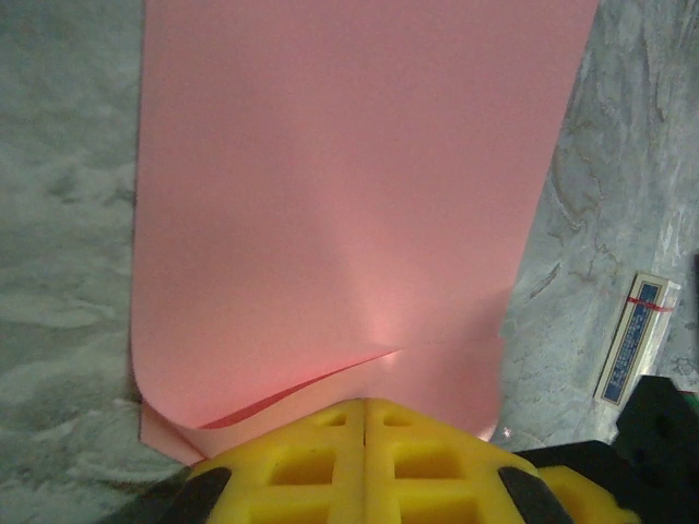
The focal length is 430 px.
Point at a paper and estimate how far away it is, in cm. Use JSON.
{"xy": [350, 197], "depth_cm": 7.3}
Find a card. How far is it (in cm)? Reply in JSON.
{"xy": [637, 333], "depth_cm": 26.8}
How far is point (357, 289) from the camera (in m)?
0.082
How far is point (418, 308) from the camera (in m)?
0.098
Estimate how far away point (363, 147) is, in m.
0.072
